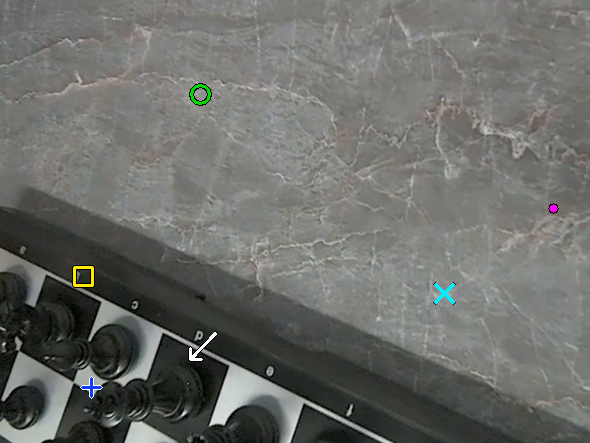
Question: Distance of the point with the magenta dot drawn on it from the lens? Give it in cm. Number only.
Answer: 20.4

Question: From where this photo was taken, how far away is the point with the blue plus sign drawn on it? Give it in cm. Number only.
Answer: 25.2

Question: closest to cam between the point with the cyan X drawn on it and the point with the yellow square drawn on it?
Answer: point with the cyan X drawn on it

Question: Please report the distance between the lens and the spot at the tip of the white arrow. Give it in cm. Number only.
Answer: 23.6

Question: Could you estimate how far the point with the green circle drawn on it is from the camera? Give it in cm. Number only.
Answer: 27.2

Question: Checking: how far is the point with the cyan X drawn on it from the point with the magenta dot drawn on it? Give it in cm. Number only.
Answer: 4.7

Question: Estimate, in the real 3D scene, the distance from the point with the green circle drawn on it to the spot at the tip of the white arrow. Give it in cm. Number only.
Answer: 10.6

